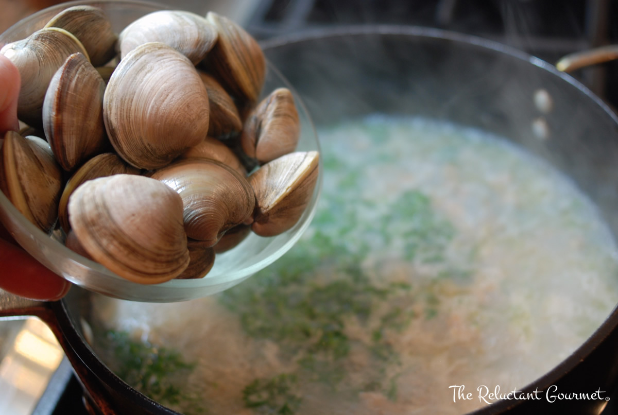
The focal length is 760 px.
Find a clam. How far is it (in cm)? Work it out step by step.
Location: (155, 106)
Edges: (150, 168), (160, 43)
Size in the image = √((160 - 150)² + (168 - 43)²) = 125 px
Physical size ≈ 4.9 cm
Depth = focal length · physical size / size in the image = 760 · 4.9 / 125 = 29.8 cm
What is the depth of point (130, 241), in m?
0.261
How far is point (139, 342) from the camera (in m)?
0.372
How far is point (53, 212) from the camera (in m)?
0.286
